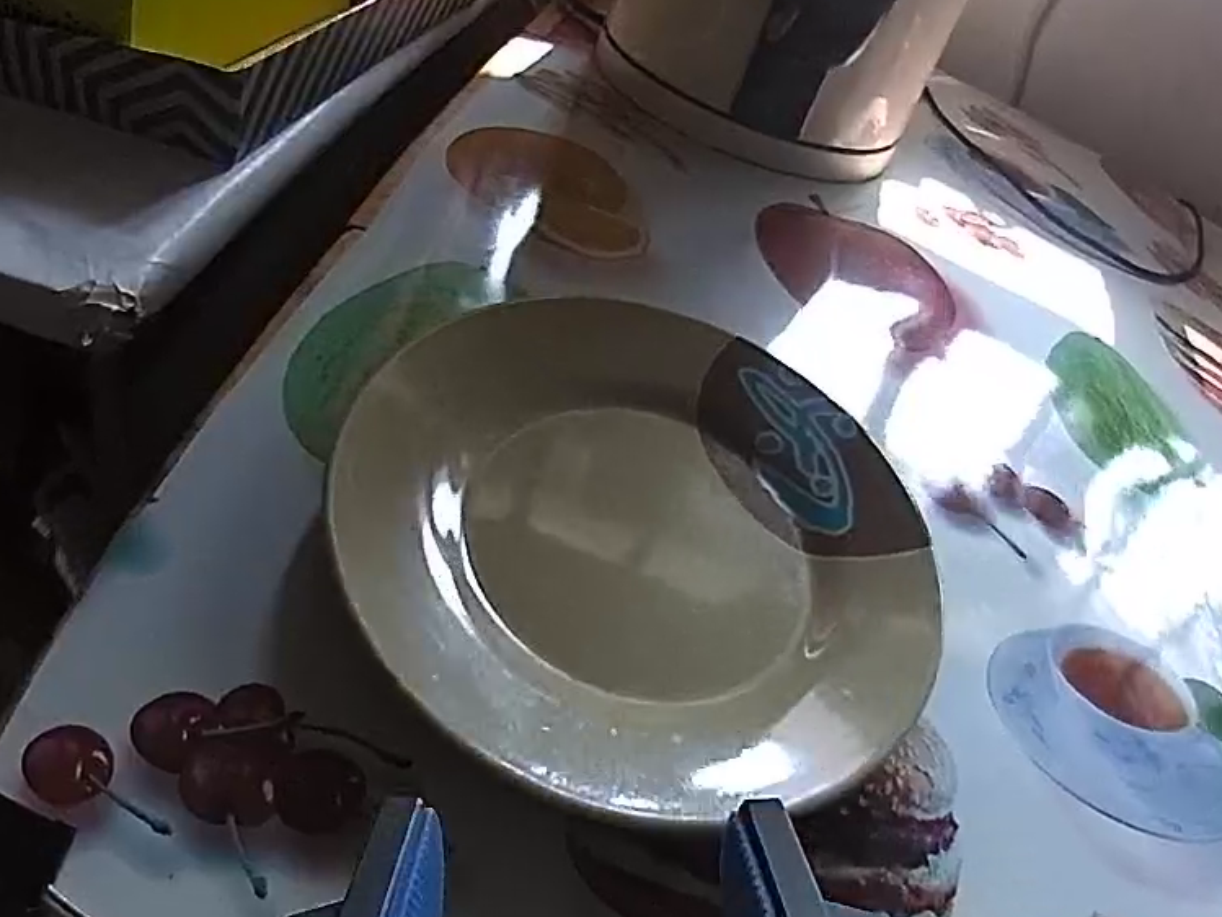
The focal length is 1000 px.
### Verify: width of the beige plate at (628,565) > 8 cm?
yes

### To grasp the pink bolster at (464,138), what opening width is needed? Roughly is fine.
no pink bolster in view

